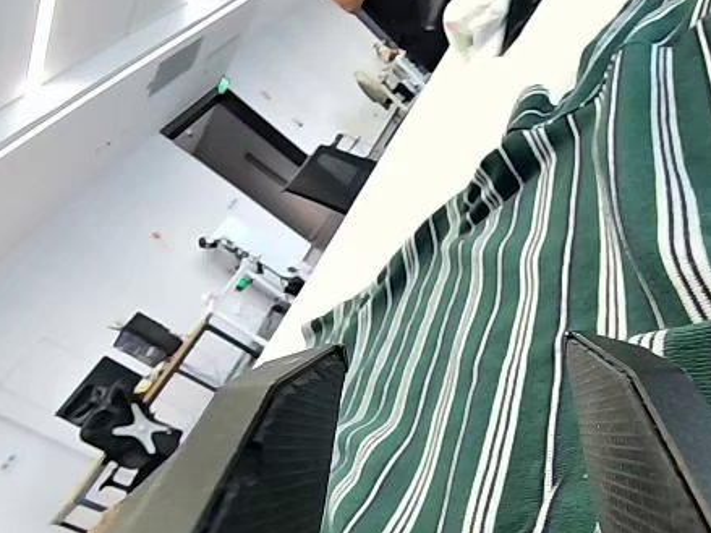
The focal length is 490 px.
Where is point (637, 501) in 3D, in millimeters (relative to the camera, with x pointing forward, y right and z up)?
(61, 39, -33)

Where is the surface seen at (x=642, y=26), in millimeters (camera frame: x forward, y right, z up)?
(322, 188, 158)

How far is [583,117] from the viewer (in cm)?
31.3

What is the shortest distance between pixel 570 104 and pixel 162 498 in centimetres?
36.5

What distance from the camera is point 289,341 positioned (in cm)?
64.5

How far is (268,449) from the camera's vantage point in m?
0.066

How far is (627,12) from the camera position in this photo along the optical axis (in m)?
0.368

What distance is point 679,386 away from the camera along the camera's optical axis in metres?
0.063

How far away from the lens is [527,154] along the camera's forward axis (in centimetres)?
34.1

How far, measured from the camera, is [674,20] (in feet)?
0.930

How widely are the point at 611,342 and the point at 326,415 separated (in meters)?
0.053

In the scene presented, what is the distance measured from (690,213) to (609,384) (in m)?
0.116

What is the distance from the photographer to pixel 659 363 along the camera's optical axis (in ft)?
0.226

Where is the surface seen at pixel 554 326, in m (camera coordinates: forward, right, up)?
(0.190, 0.081, -0.024)

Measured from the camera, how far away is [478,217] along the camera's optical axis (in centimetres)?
36.9

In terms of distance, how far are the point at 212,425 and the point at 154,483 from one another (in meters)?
0.010
